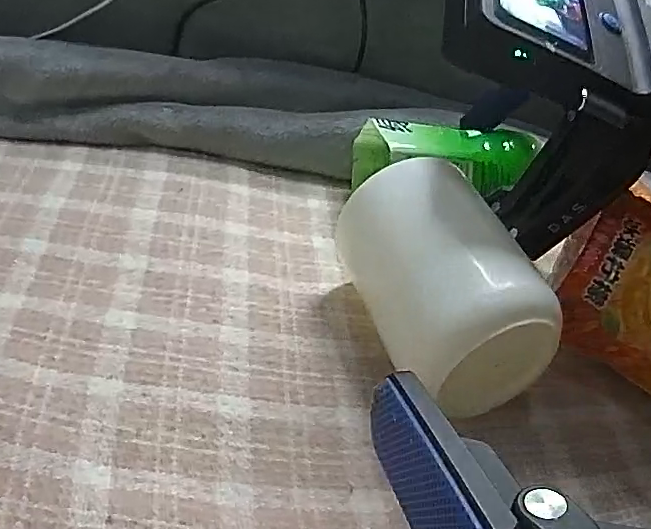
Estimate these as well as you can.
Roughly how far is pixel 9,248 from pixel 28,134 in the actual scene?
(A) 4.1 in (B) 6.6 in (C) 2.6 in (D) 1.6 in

A

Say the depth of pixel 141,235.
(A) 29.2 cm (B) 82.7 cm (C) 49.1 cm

A

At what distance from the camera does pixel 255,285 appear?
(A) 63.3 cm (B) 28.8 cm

B

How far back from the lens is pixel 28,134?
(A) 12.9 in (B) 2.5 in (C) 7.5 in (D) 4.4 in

A

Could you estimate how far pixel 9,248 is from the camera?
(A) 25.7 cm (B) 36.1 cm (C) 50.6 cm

A

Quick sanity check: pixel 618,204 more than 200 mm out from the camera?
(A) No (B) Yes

B

